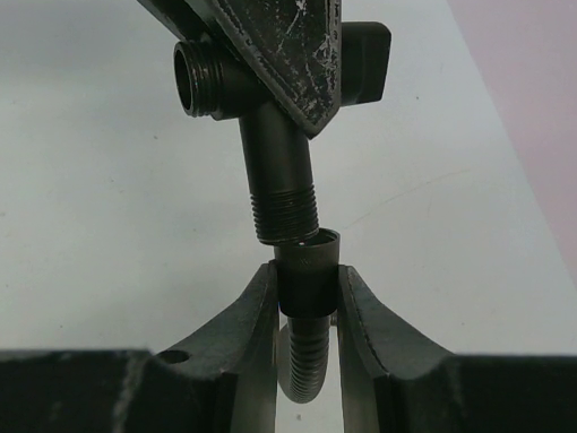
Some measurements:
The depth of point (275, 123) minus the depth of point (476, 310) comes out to -35 centimetres.
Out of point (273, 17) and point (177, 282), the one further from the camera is point (177, 282).
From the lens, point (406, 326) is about 9 centimetres away.
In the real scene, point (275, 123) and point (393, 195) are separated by 37 centimetres, point to point.
